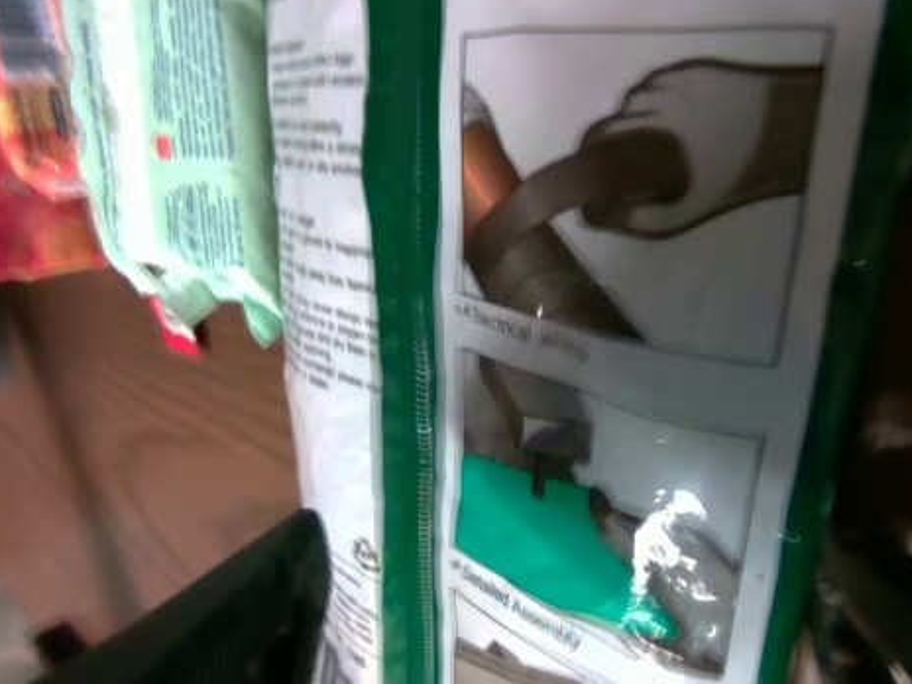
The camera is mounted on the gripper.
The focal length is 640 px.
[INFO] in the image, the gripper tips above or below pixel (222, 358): below
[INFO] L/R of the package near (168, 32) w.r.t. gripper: left
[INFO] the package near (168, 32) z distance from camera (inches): 5.5
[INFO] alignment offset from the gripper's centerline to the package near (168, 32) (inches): left: 3.3 and up: 2.9
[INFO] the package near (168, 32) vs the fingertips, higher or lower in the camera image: higher
